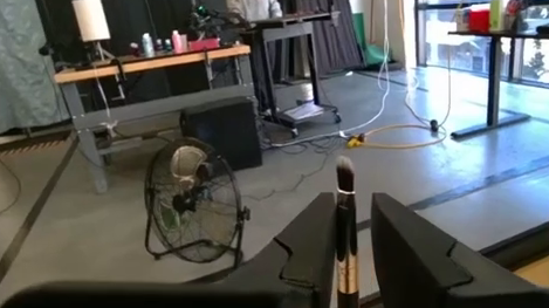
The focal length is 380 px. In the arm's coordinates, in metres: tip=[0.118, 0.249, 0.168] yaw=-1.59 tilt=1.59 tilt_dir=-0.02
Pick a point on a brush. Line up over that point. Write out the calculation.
Brush: at (348, 295)
Spot straight below the gripper: (351, 209)
Error right in the picture: about -0.003 m
Error up in the picture: about -0.012 m
Picture right, in the arm's axes = (cos(yaw), sin(yaw)) = (cos(-1.59), sin(-1.59)) = (-0.019, -1.000)
Picture up, in the arm's axes = (-sin(yaw), cos(yaw)) = (1.000, -0.019)
Move = error right * picture right + error up * picture up = -0.003 * (-0.019, -1.000) + (-0.012) * (1.000, -0.019) = (-0.012, 0.003) m
New position = tip + move = (0.118, 0.249) + (-0.012, 0.003) = (0.106, 0.252) m
Distance to move = sqrt((-0.012)^2 + 0.003^2) = 0.012 m
Lined up to begin with (within 0.02 m)? 0.012 < 0.02, so yes
